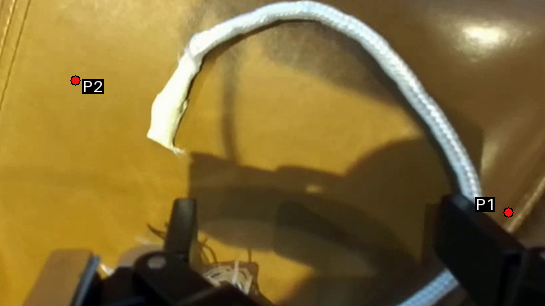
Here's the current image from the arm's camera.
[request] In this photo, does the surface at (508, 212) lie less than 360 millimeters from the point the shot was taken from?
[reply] Yes
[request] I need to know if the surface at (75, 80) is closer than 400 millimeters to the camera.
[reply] Yes
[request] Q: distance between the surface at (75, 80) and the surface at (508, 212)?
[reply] 189 millimeters
